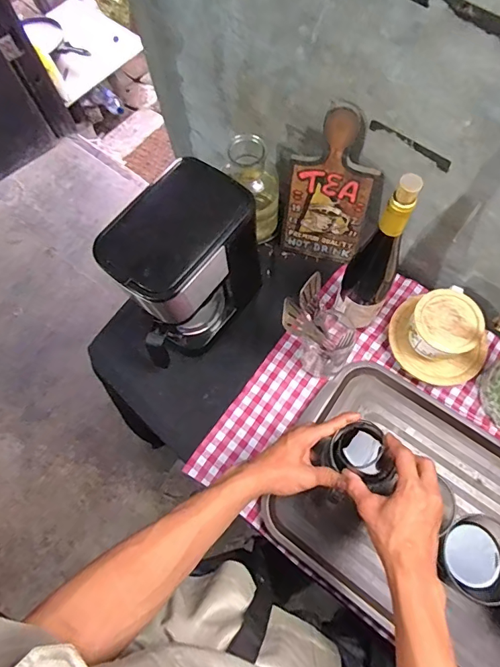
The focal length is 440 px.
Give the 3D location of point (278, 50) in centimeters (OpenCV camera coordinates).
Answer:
(4.0, -40.0, 58.4)

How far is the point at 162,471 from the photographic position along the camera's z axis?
1.331 m

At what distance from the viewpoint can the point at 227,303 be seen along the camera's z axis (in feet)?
2.407

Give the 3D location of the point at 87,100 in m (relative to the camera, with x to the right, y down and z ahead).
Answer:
(-0.793, -1.144, 2.089)

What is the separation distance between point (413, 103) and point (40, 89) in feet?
5.254

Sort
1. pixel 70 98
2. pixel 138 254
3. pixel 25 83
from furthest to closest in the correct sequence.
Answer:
pixel 70 98 → pixel 25 83 → pixel 138 254

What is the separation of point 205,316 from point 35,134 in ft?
4.759

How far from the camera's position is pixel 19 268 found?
1544 mm

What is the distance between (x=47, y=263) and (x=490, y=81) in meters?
1.494

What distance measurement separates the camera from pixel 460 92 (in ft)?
1.521

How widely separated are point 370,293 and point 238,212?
234 mm

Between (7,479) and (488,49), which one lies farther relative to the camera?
(7,479)

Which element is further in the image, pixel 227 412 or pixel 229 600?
pixel 227 412

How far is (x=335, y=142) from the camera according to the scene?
618 millimetres

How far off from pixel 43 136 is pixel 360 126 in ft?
5.192

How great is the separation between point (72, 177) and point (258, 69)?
1.295 meters

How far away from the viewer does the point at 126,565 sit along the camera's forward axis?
410 millimetres

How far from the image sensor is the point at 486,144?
494mm

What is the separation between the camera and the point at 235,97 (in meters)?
0.738

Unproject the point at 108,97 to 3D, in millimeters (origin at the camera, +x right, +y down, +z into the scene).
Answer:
(-714, -1198, 2152)

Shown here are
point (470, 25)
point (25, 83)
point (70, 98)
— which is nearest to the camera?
point (470, 25)

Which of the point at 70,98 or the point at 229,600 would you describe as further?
the point at 70,98

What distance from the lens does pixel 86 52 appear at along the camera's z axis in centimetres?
197.9
